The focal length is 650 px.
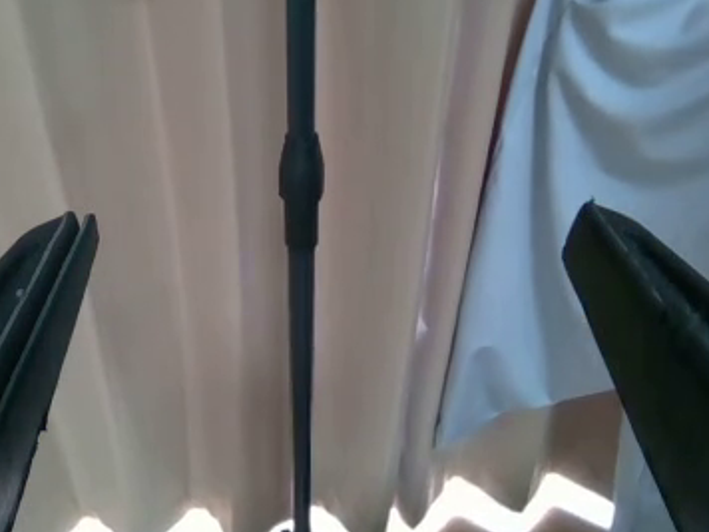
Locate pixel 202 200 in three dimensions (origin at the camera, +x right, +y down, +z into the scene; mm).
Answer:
(-158, -68, 664)

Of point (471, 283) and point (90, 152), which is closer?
point (90, 152)

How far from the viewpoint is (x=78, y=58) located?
554mm

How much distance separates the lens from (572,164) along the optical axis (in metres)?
0.655

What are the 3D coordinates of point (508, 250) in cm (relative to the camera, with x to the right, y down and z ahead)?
(16.8, -1.8, 74.6)

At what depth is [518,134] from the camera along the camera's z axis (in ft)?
2.191

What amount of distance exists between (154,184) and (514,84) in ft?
1.224

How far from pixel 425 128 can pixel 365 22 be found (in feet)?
0.375

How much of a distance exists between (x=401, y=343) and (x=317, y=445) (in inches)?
11.71

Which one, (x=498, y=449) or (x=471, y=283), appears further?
(x=498, y=449)

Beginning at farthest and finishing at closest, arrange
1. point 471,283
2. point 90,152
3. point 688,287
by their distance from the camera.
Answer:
point 471,283 → point 90,152 → point 688,287

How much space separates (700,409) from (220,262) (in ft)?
2.046

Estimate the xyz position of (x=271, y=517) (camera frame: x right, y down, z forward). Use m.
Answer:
(-0.141, 0.424, 1.097)

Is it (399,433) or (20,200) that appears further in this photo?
(399,433)

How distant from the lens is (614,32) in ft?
1.847

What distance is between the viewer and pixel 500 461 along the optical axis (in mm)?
1072

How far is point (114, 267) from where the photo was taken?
708mm

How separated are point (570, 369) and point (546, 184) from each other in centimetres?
24.9

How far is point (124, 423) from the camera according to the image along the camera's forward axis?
0.869 meters

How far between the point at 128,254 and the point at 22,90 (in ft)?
0.709

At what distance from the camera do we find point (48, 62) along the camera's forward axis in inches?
21.29

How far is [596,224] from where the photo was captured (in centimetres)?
16.1

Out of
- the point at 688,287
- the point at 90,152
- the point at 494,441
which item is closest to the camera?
the point at 688,287
